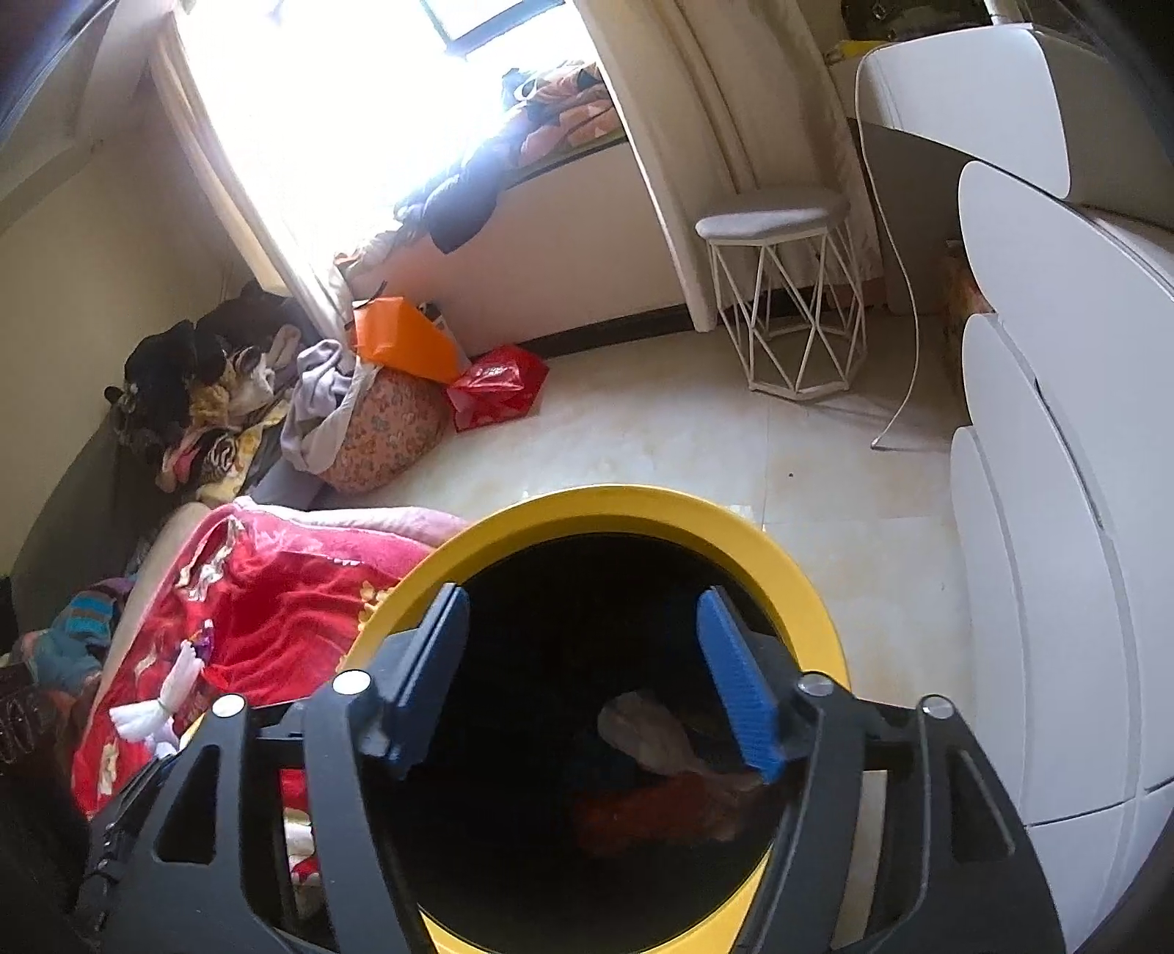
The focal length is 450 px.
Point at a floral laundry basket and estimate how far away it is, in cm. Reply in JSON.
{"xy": [401, 415], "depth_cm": 146.0}
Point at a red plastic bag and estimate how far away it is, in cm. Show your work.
Location: (499, 385)
Edges: (448, 396), (547, 373)
Span in pixels = √((547 − 448)² + (396 − 373)²) = 102 px
Actual span ≈ 36.1 cm
Depth = focal length × actual span ÷ span in pixels = 450 × 36.1 ÷ 102 = 159.3 cm
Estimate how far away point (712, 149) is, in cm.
83.5
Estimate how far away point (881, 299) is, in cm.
100.3
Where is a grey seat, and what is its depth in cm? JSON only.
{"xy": [772, 216], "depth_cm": 70.2}
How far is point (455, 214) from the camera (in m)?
1.22
